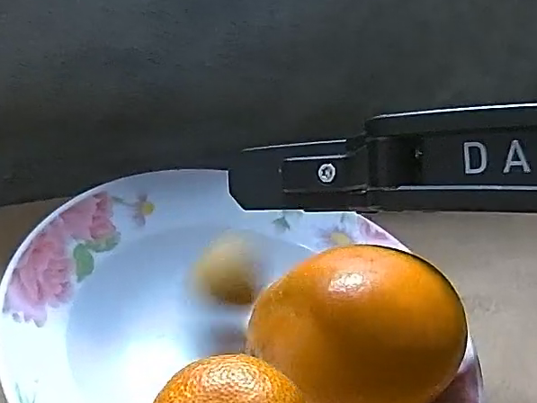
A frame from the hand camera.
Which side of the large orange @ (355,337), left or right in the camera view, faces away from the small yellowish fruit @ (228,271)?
right
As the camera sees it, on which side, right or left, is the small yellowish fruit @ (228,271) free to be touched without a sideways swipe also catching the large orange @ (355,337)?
left
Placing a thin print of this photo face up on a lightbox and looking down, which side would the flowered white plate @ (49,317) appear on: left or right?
left
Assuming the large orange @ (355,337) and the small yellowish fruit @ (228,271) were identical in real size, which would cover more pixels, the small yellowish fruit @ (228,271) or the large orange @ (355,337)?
the large orange
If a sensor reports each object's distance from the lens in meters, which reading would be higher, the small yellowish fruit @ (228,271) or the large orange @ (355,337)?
the small yellowish fruit
